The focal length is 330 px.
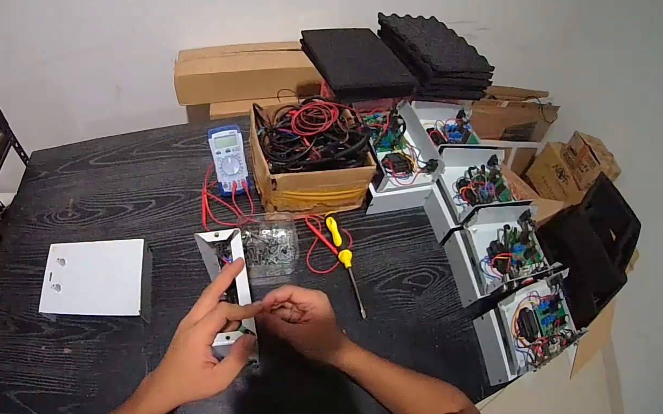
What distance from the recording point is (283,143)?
1.971 ft

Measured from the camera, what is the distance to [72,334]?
41.7cm

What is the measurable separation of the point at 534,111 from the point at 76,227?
2.068 m

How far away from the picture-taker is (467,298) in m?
0.594

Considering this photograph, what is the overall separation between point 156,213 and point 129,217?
6.2 centimetres

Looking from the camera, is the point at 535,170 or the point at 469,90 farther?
the point at 535,170

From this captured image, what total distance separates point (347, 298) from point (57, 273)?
20.50 inches

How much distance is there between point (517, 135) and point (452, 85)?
49.60 inches

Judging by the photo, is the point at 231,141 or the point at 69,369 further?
the point at 231,141

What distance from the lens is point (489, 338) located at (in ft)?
1.764

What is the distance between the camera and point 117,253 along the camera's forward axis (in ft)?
1.560

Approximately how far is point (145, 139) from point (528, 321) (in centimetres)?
94.0

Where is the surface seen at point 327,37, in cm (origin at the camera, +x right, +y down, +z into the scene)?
(0.6, -38.1, 68.2)

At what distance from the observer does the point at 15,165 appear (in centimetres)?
102.5

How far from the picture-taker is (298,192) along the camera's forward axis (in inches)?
23.13

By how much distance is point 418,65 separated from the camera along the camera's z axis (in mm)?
650

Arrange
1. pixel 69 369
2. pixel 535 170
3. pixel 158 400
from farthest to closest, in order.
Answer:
1. pixel 535 170
2. pixel 69 369
3. pixel 158 400

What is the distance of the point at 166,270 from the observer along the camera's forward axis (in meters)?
0.535

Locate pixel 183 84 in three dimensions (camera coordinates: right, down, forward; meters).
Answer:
(-0.449, -0.383, 0.897)

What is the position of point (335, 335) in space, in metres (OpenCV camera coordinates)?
(0.012, 0.168, 0.411)

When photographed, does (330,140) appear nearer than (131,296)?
No

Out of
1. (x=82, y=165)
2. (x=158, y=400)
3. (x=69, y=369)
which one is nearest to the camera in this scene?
(x=158, y=400)

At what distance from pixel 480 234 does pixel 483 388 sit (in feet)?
0.977
